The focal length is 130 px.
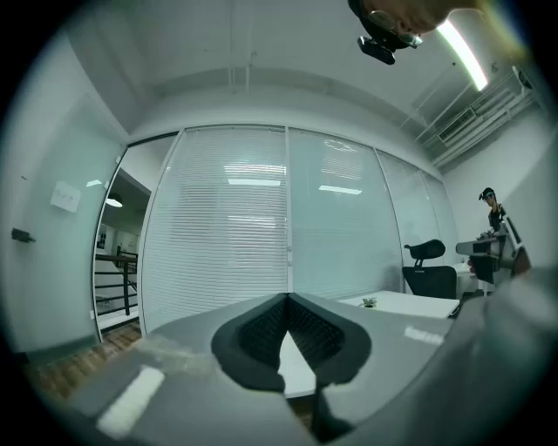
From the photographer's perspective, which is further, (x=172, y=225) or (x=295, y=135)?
(x=295, y=135)

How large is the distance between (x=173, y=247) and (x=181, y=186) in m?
0.476

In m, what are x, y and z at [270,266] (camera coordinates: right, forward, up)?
(-0.068, 0.812, -0.257)

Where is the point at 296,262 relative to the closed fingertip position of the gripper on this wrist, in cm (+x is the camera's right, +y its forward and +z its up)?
(8.7, 72.7, -18.8)

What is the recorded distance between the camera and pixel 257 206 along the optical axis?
0.907m

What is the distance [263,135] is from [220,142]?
1.353 feet

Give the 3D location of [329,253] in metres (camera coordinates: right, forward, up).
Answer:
(0.333, 0.880, -0.198)

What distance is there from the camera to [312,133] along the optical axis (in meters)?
1.175

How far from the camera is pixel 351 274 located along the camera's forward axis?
33.95 inches

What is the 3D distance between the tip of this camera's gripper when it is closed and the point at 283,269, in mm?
742

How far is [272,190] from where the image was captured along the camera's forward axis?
95.4 centimetres

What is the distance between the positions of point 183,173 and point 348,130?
1810 mm

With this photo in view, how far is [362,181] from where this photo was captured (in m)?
1.094

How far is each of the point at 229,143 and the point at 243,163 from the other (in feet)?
0.960

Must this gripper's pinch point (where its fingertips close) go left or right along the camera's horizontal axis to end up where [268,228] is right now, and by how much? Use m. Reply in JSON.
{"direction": "left", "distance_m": 0.091}

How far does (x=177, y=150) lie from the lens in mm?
954

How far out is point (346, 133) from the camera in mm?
1255

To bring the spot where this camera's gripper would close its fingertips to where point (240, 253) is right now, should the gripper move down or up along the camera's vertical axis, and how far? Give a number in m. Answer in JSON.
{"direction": "down", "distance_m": 0.122}

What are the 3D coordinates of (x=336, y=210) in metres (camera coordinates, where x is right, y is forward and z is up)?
(0.430, 0.973, 0.119)

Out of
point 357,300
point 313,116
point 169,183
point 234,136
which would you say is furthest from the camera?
point 313,116

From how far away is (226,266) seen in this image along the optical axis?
30.50 inches

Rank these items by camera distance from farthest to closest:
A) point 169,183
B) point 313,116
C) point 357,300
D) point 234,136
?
point 313,116, point 234,136, point 169,183, point 357,300

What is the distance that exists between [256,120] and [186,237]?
125.1 cm

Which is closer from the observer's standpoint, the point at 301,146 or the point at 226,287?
the point at 226,287

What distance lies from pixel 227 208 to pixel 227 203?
0.040 meters

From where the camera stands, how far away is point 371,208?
103.0 cm

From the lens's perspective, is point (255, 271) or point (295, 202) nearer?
point (255, 271)
